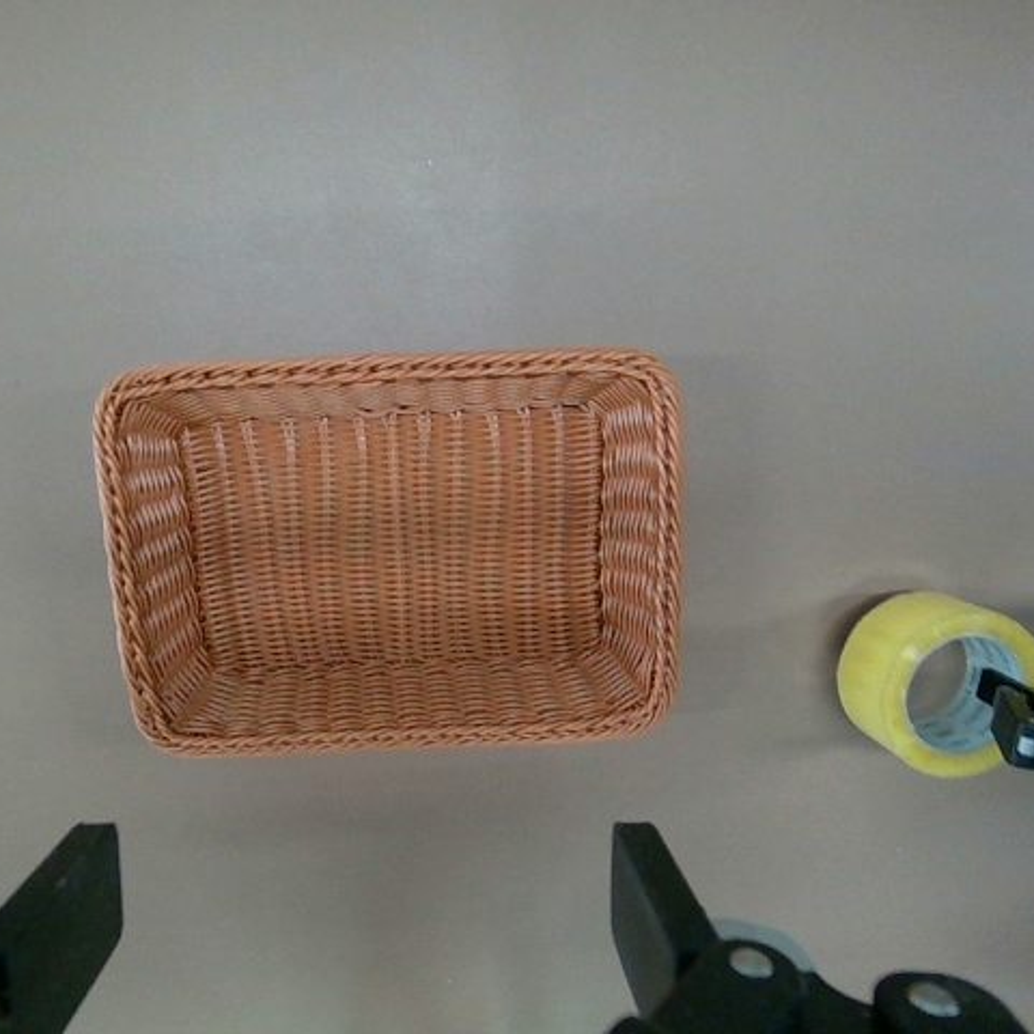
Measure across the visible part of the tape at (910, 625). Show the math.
Actual span ≈ 10.8 cm
Edge pixels: (893, 753), (978, 608)
Span in the image = √((978 - 893)² + (753 - 608)²) = 168 px
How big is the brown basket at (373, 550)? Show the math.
Actual span ≈ 33.8 cm
Edge pixels: (111, 562), (677, 539)
Span in the image = √((677 - 111)² + (562 - 539)²) = 566 px
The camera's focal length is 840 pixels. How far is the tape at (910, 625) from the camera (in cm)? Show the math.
Depth = focal length · actual span / span in the image = 840 · 10.8 / 168 = 54.0 cm
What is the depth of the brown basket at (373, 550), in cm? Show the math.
Depth = focal length · actual span / span in the image = 840 · 33.8 / 566 = 50.2 cm
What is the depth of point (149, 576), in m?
0.52
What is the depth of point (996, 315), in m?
0.54
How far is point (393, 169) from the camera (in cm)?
51.3
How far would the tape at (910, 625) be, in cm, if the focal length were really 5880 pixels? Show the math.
Depth = focal length · actual span / span in the image = 5880 · 10.8 / 168 = 378.0 cm
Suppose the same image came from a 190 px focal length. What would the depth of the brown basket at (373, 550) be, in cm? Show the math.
Depth = focal length · actual span / span in the image = 190 · 33.8 / 566 = 11.3 cm
